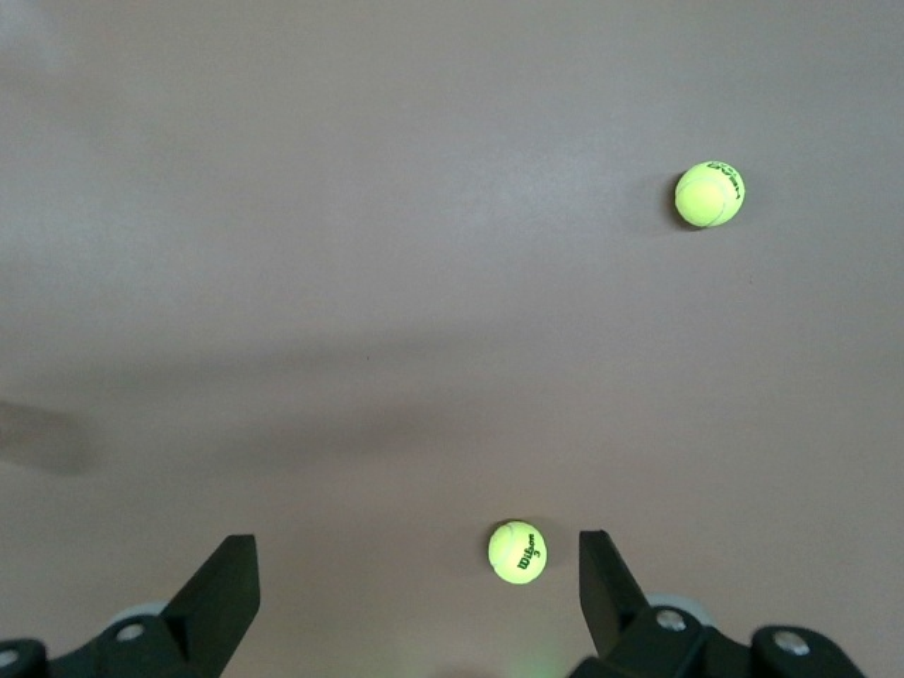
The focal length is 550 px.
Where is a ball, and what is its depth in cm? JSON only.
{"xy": [711, 191], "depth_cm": 54.9}
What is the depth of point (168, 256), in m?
0.63
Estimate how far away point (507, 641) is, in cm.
69.9
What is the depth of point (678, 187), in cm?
57.8
